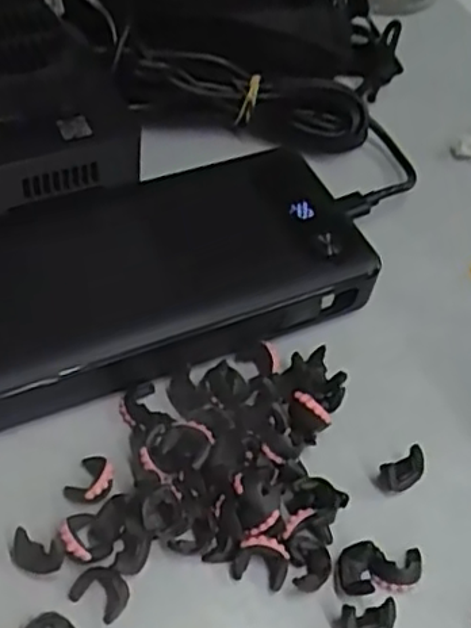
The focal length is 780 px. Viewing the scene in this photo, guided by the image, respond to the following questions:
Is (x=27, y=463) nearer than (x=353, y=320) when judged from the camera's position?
Yes

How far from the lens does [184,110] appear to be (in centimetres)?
33.9

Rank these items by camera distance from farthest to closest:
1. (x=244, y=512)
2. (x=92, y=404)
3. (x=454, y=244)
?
(x=454, y=244) → (x=92, y=404) → (x=244, y=512)

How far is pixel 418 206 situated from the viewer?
33.7cm

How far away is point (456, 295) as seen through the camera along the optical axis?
12.09 inches

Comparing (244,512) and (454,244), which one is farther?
(454,244)

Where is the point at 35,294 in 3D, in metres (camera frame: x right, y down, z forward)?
(-0.078, -0.008, 0.303)

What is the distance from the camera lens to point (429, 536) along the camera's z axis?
0.239 meters

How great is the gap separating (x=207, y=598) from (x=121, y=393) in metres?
0.074

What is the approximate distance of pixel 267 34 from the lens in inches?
13.88

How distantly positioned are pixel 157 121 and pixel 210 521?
183mm

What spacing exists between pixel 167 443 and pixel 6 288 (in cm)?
10.2

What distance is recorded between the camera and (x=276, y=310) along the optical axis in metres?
0.267

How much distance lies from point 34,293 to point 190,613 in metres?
0.143

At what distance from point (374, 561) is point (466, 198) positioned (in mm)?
182

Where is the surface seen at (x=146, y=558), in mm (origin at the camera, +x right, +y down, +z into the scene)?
(-26, 71, 222)

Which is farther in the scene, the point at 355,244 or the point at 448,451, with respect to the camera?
the point at 355,244

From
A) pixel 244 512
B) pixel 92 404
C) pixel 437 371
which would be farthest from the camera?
pixel 437 371

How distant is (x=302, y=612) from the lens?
0.221 m

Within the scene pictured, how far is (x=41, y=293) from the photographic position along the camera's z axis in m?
0.304

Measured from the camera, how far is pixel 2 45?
278 mm

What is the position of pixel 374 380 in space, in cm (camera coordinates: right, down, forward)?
(4.8, 2.4, 27.1)

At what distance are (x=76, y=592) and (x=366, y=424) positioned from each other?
10.8 cm
